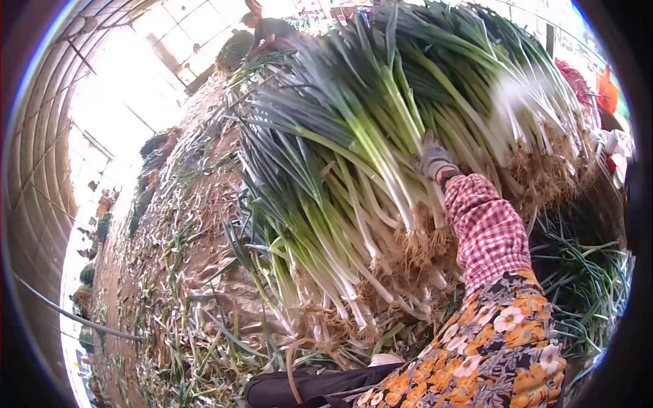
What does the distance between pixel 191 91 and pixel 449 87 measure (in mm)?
6412

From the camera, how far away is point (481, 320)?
0.409 ft

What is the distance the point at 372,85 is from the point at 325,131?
0.685 feet

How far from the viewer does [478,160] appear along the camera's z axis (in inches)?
17.41

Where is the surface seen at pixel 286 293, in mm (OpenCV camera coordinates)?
(-154, 383, 811)

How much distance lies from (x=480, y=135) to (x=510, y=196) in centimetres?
21.1

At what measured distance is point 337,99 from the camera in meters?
0.562

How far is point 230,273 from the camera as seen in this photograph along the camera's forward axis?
40.84 inches

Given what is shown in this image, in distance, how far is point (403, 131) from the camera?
1.692 feet

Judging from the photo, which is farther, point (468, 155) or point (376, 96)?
point (376, 96)

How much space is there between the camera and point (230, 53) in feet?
10.888

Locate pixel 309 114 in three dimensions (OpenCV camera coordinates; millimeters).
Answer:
(-47, -304, 673)

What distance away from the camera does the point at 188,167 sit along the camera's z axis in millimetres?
1900

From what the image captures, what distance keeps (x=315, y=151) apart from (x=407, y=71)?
1.431 feet

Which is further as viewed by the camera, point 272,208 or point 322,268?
point 272,208

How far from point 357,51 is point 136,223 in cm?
296.2

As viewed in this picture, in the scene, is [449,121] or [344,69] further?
[344,69]

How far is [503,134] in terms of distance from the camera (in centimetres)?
39.4

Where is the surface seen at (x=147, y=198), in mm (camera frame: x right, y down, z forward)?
(-2296, -52, 2008)

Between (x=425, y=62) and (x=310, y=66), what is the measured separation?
1.274ft

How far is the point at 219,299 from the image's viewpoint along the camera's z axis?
3.202 feet

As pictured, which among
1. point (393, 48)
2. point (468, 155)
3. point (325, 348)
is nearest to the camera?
point (468, 155)

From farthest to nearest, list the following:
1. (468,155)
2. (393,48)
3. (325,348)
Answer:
(325,348), (393,48), (468,155)
